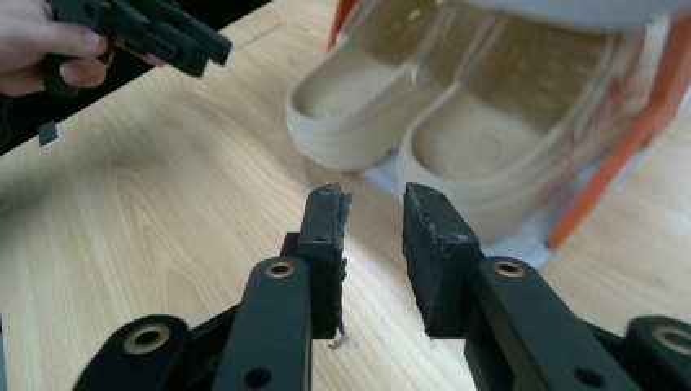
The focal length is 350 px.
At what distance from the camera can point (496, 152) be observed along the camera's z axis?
0.225m

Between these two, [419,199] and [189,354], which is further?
[419,199]

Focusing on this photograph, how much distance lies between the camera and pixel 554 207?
22.4cm

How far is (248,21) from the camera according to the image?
0.504m

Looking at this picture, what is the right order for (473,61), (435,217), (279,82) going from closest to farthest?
(435,217)
(473,61)
(279,82)

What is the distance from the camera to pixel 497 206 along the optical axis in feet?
0.631

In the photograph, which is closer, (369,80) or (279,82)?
(369,80)

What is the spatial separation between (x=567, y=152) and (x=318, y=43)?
0.320m

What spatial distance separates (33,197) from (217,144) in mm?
204

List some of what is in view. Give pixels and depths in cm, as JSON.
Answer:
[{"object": "beige slippers", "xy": [424, 123], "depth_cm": 22.4}]

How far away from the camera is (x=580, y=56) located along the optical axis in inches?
8.79

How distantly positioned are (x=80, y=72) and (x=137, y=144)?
0.117m

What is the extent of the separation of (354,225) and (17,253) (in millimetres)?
314

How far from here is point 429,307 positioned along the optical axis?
0.266 ft

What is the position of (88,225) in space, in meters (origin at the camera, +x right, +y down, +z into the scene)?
(-0.235, 0.027, 0.323)

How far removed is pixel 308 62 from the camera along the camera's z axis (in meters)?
0.406

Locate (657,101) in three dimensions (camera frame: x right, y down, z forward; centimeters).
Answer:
(16.0, -4.8, 18.0)

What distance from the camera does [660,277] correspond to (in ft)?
0.653
